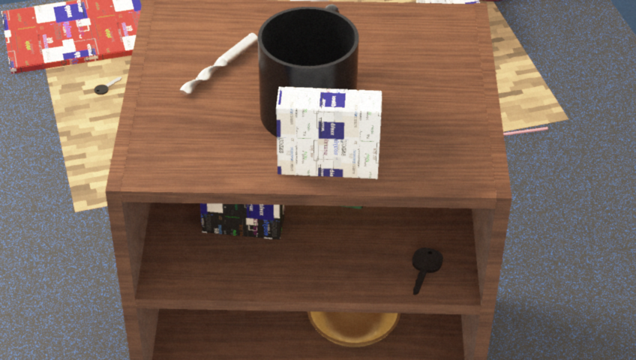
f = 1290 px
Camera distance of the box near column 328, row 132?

~102.6 centimeters

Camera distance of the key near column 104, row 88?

~177.5 centimeters

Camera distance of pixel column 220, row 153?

~108.0 centimeters

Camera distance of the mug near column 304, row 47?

~111.8 centimeters

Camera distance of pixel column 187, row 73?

~115.7 centimeters

